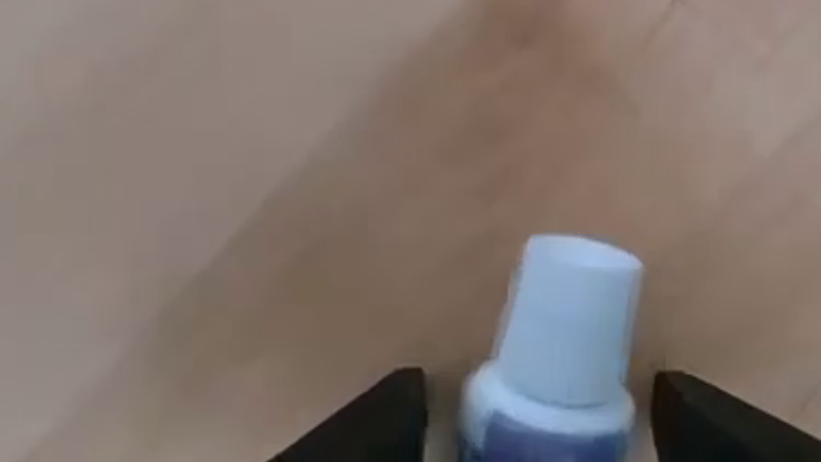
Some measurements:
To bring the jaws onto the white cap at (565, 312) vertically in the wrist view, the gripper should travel 1.7 cm up.
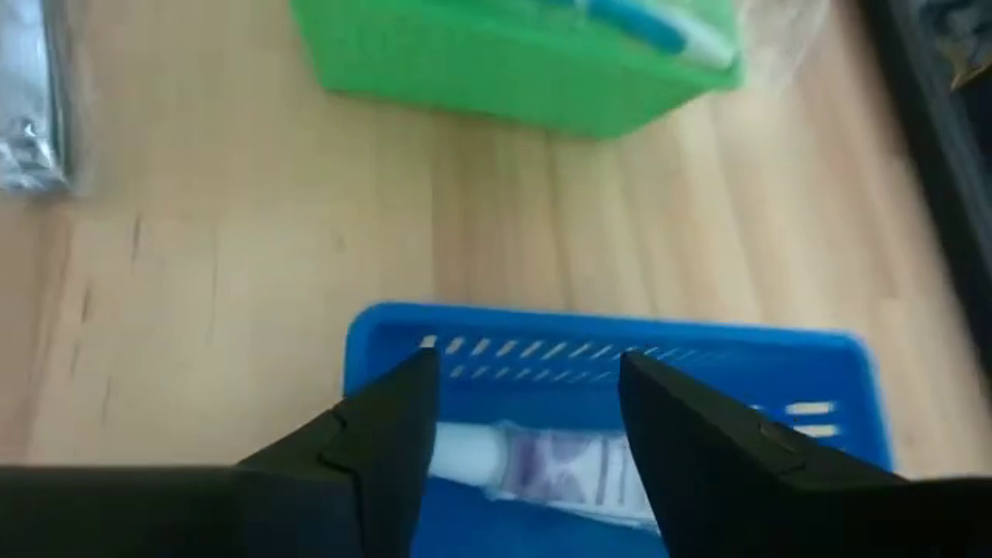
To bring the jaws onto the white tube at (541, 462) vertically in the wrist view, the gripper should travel 4.6 cm down.
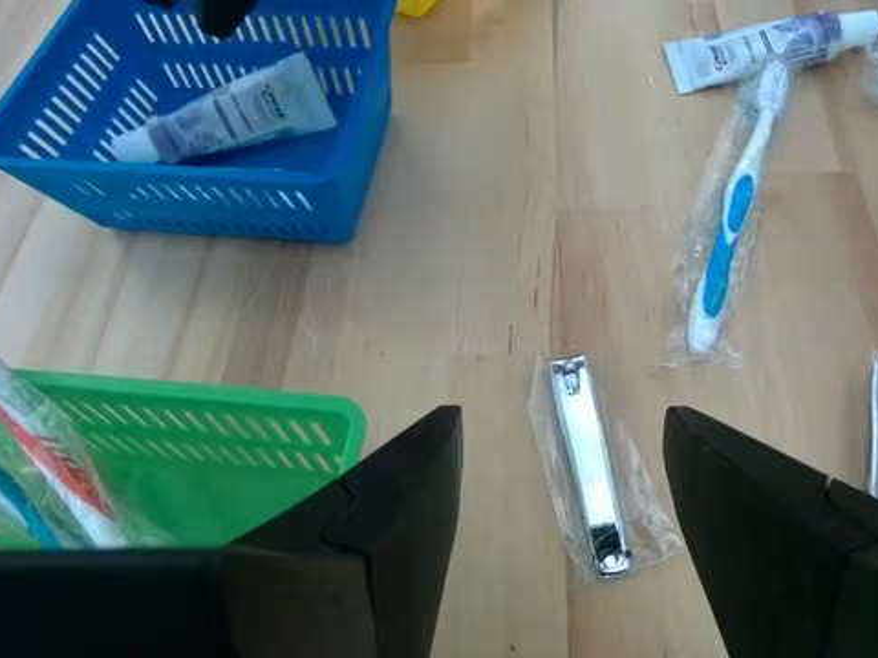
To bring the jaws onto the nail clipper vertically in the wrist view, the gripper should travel 5.9 cm down.
